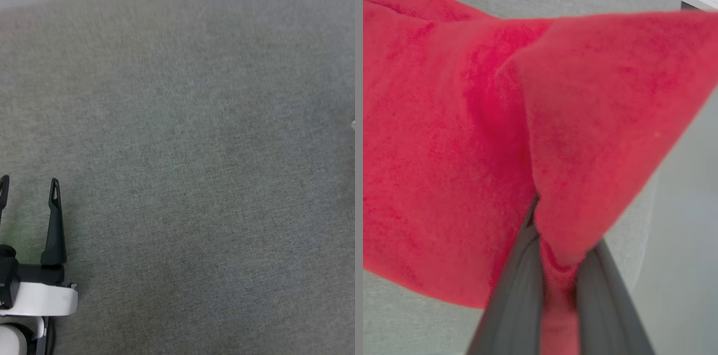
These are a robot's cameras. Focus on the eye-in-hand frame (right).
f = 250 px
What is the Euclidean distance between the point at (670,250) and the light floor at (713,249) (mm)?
They're about 173 millimetres apart.

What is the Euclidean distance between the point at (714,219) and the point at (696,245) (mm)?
They're about 101 millimetres apart.

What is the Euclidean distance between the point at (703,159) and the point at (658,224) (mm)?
They're about 234 millimetres apart.

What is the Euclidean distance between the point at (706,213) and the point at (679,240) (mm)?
They're about 124 millimetres apart.

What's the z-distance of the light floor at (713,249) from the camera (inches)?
Roughly 30 inches.

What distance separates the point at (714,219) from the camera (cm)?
It's 74 centimetres away.

